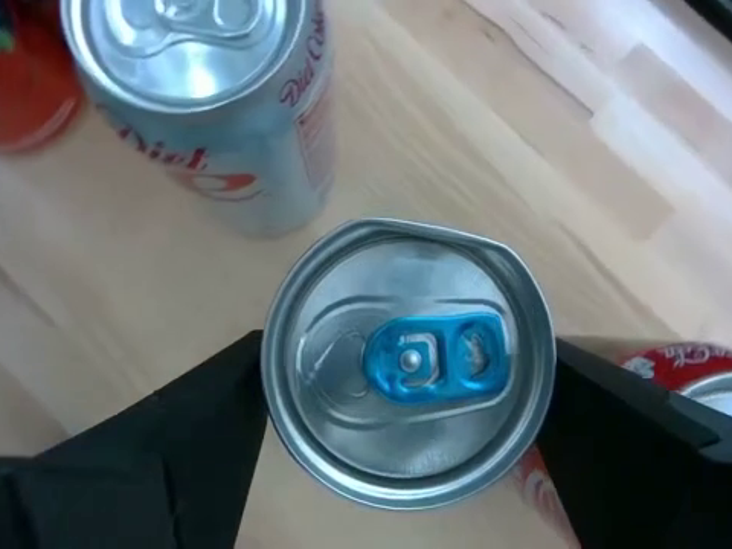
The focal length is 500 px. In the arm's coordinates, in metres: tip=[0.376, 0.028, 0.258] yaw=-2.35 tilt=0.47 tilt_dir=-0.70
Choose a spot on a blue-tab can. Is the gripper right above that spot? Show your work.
Blue-tab can: pixel (406, 359)
Spot straight below the gripper: (410, 357)
Error right in the image ≈ -0.001 m
Error up in the image ≈ 0.001 m
Image right, in the arm's axes = (cos(yaw), sin(yaw)) = (cos(-2.35), sin(-2.35)) = (-0.703, -0.711)
Image up, in the arm's axes = (-sin(yaw), cos(yaw)) = (0.711, -0.703)
Move = error right * image right + error up * image up = -0.001 * (-0.703, -0.711) + 0.001 * (0.711, -0.703) = (0.001, 0.000) m
Target = tip + move = (0.376, 0.028) + (0.001, 0.000) = (0.377, 0.028) m
Distance to move = sqrt(0.001^2 + 0.000^2) = 0.001 m
Lined up (within 0.02 m)? 0.001 < 0.02, so yes
